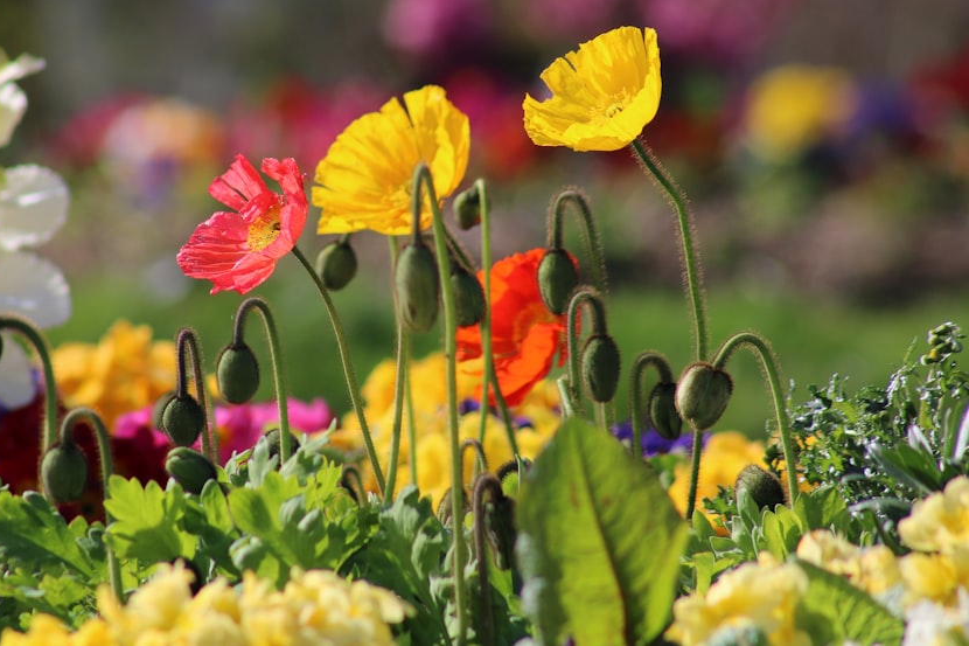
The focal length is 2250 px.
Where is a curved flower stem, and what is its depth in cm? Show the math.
Pixel: (488, 339)
Edge pixels: (479, 180), (521, 477)
Size in pixels = √((521 − 479)² + (477 − 180)²) = 300 px
Physical size ≈ 7.4 cm
Distance = focal length × physical size / size in pixels = 2250 × 7.4 / 300 = 55.5 cm
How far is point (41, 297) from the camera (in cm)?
71.9
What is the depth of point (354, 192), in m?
0.547
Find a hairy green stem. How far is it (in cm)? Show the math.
Pixel: (346, 368)
Edge pixels: (299, 249), (383, 490)
Size in pixels = √((383 − 299)² + (490 − 249)²) = 255 px
Physical size ≈ 6.2 cm
Distance = focal length × physical size / size in pixels = 2250 × 6.2 / 255 = 54.7 cm
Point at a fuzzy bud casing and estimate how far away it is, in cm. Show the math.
Pixel: (417, 286)
Edge pixels: (416, 242), (420, 331)
Size in pixels = √((420 − 416)² + (331 − 242)²) = 89 px
Physical size ≈ 2.0 cm
Distance = focal length × physical size / size in pixels = 2250 × 2.0 / 89 = 50.6 cm
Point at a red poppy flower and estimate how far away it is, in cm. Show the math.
Pixel: (514, 331)
Edge pixels: (507, 403), (525, 251)
Size in pixels = √((525 − 507)² + (403 − 251)²) = 153 px
Physical size ≈ 4.1 cm
Distance = focal length × physical size / size in pixels = 2250 × 4.1 / 153 = 60.3 cm
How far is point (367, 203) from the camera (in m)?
0.548
